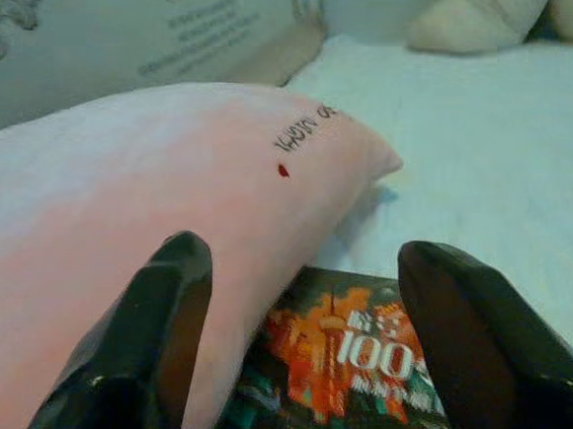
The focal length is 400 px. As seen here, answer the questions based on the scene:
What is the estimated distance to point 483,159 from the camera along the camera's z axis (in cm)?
44.6

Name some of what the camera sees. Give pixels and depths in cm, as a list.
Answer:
- pillow [136,209]: 20.2 cm
- book [355,377]: 21.1 cm

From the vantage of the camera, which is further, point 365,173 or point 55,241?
point 365,173

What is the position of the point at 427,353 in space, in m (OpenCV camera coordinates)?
(0.032, 0.032, 0.091)

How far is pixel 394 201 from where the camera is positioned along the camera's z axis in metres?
0.388

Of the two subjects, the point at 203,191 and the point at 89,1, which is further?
the point at 89,1

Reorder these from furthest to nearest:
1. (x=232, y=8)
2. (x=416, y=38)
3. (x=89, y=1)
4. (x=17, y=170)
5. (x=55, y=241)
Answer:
(x=416, y=38), (x=232, y=8), (x=89, y=1), (x=17, y=170), (x=55, y=241)

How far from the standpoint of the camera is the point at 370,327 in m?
0.234

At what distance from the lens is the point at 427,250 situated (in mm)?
96

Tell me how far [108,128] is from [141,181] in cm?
6.7

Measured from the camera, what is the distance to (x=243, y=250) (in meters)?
0.213

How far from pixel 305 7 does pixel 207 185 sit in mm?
974

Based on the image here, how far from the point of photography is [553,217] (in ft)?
1.148

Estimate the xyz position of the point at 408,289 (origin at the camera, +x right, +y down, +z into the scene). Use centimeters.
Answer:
(3.2, 2.0, 10.4)

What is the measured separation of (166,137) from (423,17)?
32.83 inches

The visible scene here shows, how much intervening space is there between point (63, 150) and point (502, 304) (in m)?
0.252

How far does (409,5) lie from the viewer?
977mm

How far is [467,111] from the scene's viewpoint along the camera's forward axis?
1.838 ft
